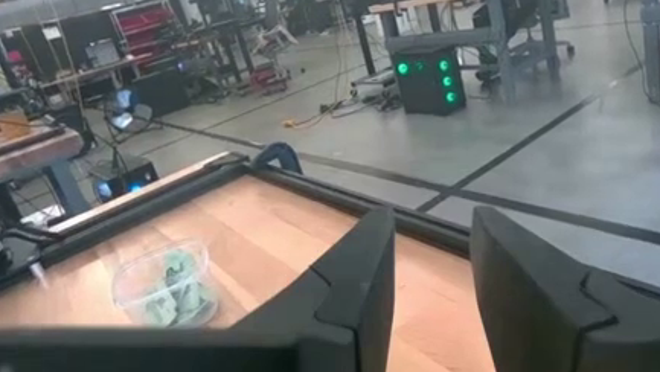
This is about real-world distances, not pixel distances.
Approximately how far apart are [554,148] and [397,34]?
1.592m

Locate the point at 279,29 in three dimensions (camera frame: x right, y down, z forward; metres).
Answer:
(-0.479, -1.532, 4.801)

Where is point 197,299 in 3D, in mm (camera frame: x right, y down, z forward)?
(-115, 100, 456)

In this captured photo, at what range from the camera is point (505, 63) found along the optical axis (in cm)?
312.5

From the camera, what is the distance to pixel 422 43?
340.3cm

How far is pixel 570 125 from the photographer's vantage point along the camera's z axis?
271.9 centimetres

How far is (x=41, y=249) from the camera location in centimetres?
72.3

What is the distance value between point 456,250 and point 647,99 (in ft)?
9.762

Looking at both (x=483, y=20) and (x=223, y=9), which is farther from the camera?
(x=223, y=9)

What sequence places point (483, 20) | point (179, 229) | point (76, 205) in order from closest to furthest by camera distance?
point (179, 229), point (76, 205), point (483, 20)

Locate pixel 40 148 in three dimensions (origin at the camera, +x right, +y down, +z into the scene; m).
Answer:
(-0.912, -0.123, 1.654)

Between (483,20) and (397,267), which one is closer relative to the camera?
(397,267)

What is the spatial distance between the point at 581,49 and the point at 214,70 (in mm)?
3369

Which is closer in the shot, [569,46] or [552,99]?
[552,99]

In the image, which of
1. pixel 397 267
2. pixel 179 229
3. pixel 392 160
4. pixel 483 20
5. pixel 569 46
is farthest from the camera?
pixel 569 46

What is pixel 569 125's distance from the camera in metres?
2.726

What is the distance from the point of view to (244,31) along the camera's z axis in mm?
4780

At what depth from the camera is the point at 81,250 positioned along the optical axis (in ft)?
2.387

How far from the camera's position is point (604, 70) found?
3.312m

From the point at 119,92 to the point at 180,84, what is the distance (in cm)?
52.9

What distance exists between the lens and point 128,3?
14.504 ft

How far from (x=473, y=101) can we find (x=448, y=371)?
3.418 meters

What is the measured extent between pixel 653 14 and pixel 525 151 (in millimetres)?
1009
